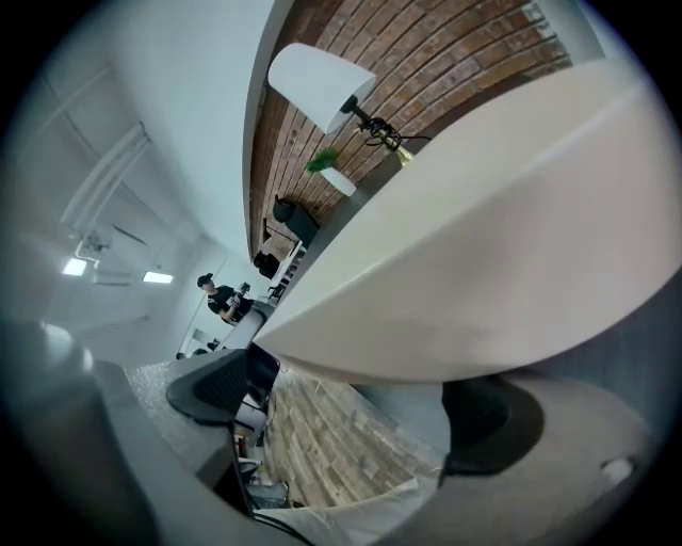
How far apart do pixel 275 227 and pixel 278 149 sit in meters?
1.20

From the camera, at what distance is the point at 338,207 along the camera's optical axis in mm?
959

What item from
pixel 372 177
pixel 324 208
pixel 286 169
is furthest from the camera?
pixel 324 208

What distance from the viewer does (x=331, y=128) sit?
0.27m

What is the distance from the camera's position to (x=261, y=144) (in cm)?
81.3

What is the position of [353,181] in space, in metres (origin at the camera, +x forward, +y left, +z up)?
(0.868, -0.067, 0.536)

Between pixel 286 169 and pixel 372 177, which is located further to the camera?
pixel 286 169

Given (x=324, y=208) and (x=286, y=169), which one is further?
(x=324, y=208)

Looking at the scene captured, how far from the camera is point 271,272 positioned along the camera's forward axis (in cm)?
267.6

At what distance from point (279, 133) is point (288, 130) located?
72 millimetres

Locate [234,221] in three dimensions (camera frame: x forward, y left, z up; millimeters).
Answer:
(1913, 1460, 713)

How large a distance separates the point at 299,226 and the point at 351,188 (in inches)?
26.64

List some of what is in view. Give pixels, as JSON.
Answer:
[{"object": "board", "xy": [481, 234]}]

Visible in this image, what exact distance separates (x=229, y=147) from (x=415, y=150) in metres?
1.08

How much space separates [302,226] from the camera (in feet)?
4.29

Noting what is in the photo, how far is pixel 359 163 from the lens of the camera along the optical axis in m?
0.74

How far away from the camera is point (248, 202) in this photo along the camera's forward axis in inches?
57.33

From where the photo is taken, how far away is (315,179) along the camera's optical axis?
38.14 inches
